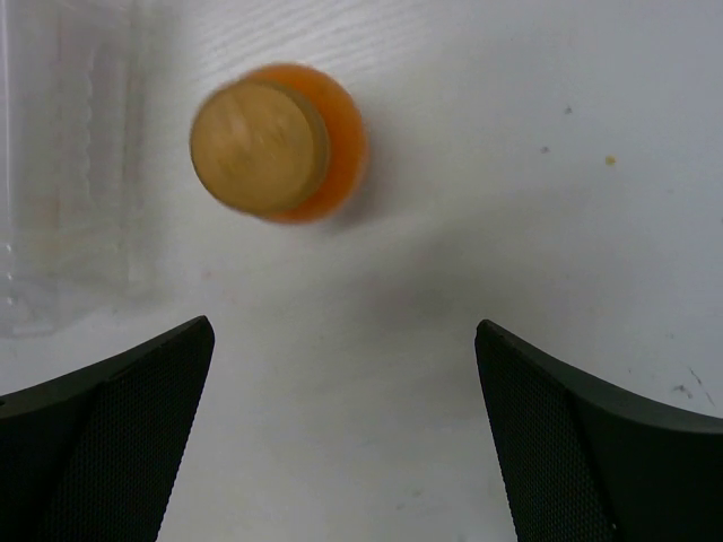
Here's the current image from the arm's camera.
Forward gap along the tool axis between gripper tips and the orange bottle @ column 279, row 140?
0.028 m.

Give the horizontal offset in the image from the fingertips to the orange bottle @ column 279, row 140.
Left 0.017 m.

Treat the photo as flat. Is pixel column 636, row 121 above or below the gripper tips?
Above.

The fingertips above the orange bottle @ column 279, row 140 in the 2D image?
No.

